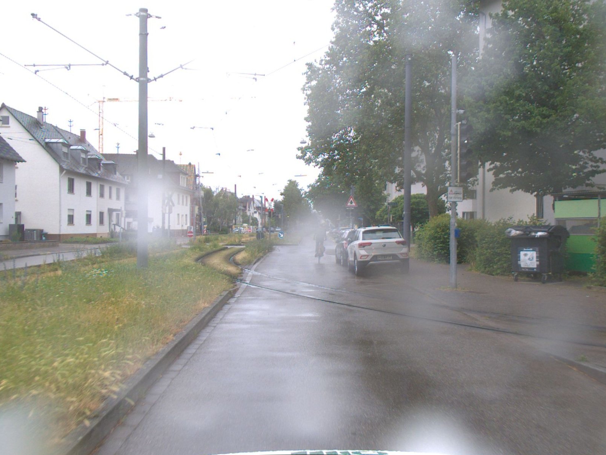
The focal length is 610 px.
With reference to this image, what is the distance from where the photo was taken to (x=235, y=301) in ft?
41.0

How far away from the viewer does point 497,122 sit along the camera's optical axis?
60.5ft

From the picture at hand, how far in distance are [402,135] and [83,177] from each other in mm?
35380

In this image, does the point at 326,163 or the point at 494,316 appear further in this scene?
the point at 326,163

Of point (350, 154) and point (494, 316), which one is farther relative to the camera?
point (350, 154)

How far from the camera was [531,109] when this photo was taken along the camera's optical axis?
60.0 ft

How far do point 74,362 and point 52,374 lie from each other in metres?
0.42

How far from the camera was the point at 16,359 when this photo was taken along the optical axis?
5.47m

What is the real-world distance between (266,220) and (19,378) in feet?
167

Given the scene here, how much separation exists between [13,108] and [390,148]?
35.9 m

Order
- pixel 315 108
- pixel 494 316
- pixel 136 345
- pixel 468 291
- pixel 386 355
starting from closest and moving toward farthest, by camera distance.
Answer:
pixel 136 345, pixel 386 355, pixel 494 316, pixel 468 291, pixel 315 108

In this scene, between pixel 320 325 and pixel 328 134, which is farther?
pixel 328 134

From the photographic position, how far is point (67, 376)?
481 cm

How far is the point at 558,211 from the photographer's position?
18.3m

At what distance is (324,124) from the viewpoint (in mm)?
44169

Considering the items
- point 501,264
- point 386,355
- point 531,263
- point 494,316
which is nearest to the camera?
point 386,355

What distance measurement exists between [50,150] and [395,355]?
54227 millimetres

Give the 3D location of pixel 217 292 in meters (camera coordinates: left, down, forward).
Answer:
(1.74, 1.28, 12.54)

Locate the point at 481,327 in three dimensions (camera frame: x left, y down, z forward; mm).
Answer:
(-2772, 1467, 9461)

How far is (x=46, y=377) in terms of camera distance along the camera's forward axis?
483cm

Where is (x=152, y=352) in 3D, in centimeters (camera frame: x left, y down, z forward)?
(164, 129, 669)

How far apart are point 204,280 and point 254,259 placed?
12.9 metres

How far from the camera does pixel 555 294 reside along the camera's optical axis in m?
13.0
